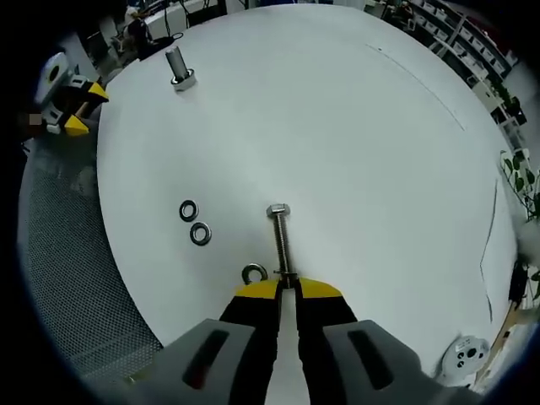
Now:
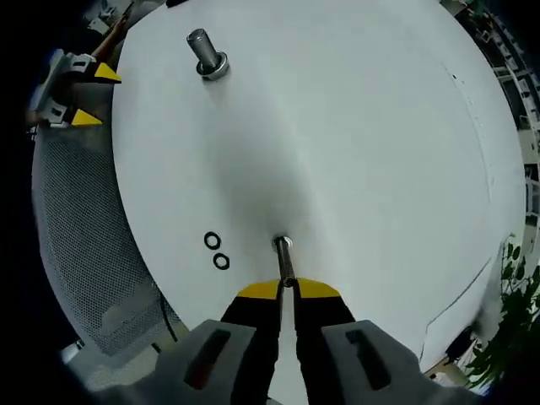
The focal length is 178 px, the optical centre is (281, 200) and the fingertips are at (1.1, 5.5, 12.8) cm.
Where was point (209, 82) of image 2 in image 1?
[181, 92]
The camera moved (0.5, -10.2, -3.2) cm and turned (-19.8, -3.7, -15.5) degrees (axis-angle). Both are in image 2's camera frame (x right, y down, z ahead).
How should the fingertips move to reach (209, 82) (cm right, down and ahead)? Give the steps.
Match in image 1: (181, 92)
Lens distortion: too large to triangulate
Estimated depth ≈ 15.8 cm
Right of the camera ≈ -8.3 cm
Down from the camera ≈ -13.6 cm
From the fingertips = (right, down, depth) - fingertips = (-8.3, -13.6, 15.8) - (1.1, 5.5, 12.8) = (-9.4, -19.1, 3.0) cm
Between the fingers? no
